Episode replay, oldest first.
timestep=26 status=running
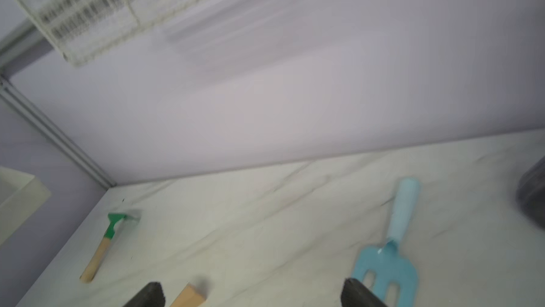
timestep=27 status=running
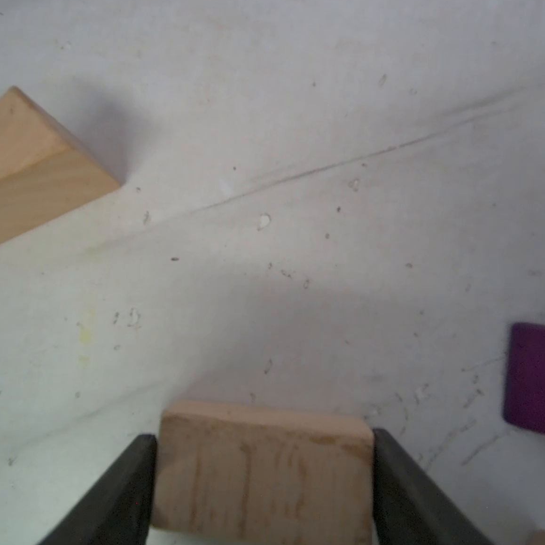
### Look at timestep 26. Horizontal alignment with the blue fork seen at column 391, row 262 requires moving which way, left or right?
right

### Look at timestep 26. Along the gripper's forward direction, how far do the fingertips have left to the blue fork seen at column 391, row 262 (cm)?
12.8

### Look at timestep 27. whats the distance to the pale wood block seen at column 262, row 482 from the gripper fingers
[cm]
1.4

